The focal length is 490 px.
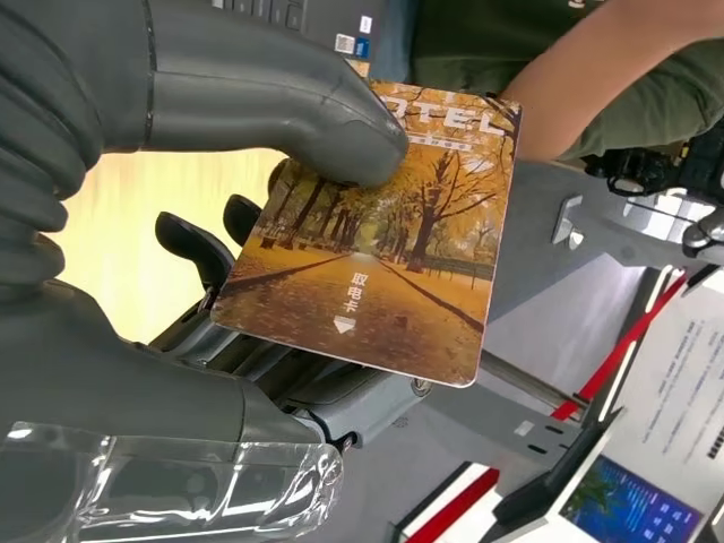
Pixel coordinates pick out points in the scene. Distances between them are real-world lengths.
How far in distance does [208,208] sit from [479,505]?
1154mm

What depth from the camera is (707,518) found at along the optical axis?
518.1 cm

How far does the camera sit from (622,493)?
5666 mm

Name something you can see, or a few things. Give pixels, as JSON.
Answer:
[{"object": "room key card", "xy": [380, 255]}]

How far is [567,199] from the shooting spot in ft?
10.556

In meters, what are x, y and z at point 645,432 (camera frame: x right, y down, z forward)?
(3.543, 2.016, 5.803)

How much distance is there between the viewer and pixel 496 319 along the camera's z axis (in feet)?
10.088

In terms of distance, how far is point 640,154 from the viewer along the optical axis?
1.776 m

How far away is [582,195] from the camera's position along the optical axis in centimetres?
332.8

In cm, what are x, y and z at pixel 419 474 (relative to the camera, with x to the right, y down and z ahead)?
(36.3, 127.9, 302.6)

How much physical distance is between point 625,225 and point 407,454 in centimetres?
200.1

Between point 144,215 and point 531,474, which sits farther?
point 531,474

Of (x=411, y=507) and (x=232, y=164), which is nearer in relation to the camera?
(x=232, y=164)

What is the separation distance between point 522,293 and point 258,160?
117.60 inches

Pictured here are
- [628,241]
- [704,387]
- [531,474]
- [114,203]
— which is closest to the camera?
[114,203]

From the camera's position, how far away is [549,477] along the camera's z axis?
108.0 centimetres

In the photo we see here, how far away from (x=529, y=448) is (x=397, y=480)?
1.843 m

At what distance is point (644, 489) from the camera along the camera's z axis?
5.602 metres
